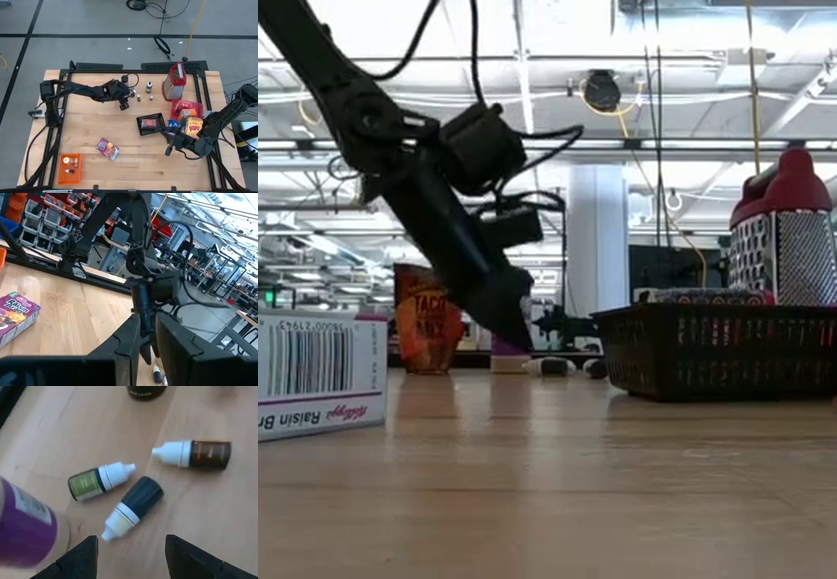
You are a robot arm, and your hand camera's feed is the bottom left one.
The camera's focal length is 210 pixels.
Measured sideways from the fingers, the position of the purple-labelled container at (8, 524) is 5.6 centimeters to the left.
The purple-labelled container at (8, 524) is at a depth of 9.3 centimeters.
